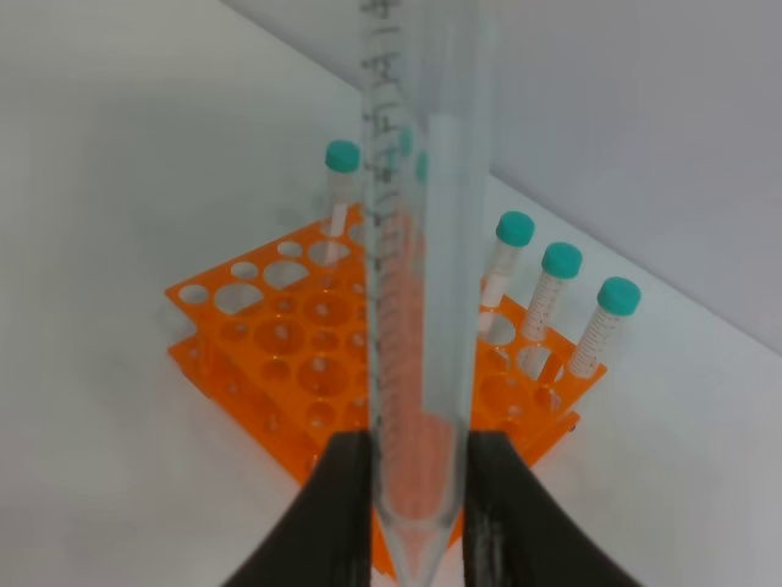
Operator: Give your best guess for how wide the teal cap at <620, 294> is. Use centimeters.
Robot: The teal cap at <620, 294>: about 2.0 cm.
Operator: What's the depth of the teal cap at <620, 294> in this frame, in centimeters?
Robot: Roughly 40.4 cm from the viewpoint.
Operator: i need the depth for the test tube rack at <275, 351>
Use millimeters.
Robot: 411 mm or so.
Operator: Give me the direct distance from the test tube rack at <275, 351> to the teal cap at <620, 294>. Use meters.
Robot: It's about 0.190 m.
